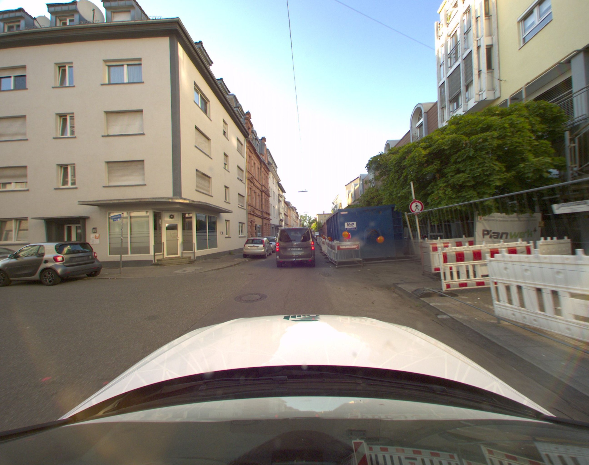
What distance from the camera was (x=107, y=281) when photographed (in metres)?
8.10

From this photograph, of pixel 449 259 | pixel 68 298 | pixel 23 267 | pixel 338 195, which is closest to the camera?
pixel 449 259

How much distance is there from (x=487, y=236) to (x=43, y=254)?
14.9m

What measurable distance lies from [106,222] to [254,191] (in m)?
16.8

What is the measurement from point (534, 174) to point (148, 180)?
1520cm

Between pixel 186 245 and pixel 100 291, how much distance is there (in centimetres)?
690

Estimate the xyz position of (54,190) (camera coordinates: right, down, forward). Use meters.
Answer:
(-13.20, -2.16, 11.91)

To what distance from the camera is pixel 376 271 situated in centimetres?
730

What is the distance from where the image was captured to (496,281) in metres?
3.52

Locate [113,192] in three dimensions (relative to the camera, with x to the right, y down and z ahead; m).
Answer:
(-9.94, -2.06, 11.82)

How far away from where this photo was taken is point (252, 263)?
12601 mm

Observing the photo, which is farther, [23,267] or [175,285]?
[23,267]

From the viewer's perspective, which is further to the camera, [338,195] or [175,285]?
[338,195]

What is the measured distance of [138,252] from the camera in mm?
11722

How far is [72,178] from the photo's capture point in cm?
1215

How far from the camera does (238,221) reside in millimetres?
21199

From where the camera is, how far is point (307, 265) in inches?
414

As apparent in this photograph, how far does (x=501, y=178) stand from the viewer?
5.64 meters

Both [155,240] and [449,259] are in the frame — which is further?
[155,240]

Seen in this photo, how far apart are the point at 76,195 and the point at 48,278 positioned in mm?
6149

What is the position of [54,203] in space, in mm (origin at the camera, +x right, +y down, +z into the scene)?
(-13237, -1498, 11941)

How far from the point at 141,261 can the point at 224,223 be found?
691 centimetres

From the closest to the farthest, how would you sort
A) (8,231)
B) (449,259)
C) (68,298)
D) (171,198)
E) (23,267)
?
(449,259) → (68,298) → (23,267) → (171,198) → (8,231)
